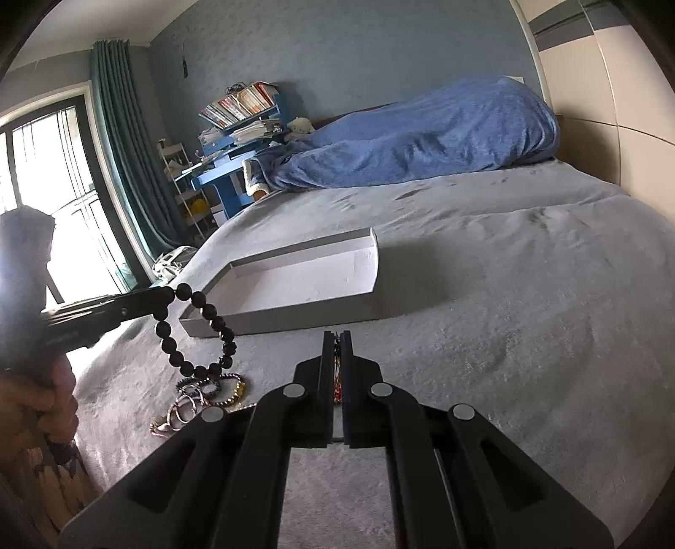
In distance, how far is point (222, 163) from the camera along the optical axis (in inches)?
59.55

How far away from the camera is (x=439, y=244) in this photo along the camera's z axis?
0.391m

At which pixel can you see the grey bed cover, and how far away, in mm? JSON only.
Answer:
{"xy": [527, 337], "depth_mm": 188}

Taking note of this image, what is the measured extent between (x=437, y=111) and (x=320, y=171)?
585mm

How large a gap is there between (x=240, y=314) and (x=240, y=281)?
0.194m

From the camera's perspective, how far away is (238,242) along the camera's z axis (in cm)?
71.1

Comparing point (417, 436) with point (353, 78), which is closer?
point (417, 436)

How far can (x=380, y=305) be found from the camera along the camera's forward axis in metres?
0.305

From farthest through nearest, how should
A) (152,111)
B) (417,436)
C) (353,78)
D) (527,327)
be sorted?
(152,111) → (353,78) → (527,327) → (417,436)

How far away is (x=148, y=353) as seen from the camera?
0.350 m

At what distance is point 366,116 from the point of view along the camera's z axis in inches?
43.04

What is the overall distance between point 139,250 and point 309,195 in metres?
1.666

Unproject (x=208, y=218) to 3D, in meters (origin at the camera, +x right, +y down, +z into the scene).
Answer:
(-1.155, -0.539, 2.151)

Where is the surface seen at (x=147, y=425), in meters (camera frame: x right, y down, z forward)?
(-0.223, 0.177, 0.210)

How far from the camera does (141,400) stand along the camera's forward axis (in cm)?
24.9

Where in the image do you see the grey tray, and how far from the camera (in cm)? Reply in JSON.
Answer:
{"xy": [295, 316], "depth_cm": 29.4}

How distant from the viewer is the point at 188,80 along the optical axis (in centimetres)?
154.3

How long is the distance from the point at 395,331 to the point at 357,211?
1.452 feet

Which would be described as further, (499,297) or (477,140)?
(477,140)
